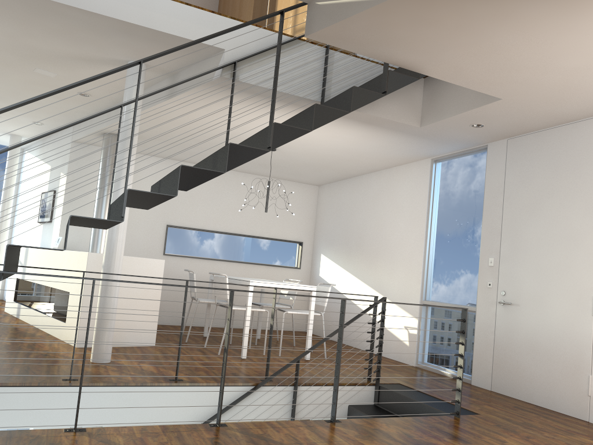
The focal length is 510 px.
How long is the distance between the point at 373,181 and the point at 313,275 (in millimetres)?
1886

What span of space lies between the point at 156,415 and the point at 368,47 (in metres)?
2.74

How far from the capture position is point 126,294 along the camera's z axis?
4.82 metres

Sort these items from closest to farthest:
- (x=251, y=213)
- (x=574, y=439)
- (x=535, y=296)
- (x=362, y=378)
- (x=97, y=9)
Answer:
1. (x=574, y=439)
2. (x=97, y=9)
3. (x=535, y=296)
4. (x=362, y=378)
5. (x=251, y=213)

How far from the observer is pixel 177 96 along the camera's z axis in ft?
14.0

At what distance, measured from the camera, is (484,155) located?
4867 mm

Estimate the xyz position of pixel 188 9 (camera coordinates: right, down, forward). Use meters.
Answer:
(-0.77, -1.61, 3.64)

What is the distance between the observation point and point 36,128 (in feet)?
22.2

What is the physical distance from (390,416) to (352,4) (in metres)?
2.86

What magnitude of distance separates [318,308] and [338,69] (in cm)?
401

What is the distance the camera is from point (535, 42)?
9.18 ft

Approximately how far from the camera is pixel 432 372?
5.02 metres

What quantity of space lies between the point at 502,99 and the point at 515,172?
0.96 meters

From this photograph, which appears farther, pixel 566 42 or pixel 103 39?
pixel 103 39

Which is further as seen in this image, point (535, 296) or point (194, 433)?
point (535, 296)

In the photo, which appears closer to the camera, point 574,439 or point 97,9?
point 574,439

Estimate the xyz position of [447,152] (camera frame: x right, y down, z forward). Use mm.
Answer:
(1535, -844, 5205)

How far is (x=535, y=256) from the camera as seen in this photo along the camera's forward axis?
4118 millimetres

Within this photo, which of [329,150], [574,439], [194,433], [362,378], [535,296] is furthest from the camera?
[329,150]

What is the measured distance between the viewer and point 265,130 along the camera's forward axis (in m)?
3.00

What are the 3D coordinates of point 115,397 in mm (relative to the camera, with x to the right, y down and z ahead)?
(-1186, 1060, 3366)

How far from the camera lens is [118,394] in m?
3.37

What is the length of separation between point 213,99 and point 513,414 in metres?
3.31
